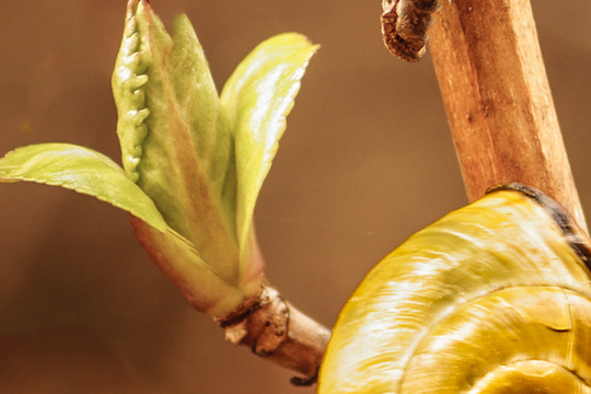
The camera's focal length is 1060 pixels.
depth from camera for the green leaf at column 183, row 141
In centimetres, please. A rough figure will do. 6 centimetres
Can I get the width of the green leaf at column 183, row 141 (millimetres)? 5 millimetres
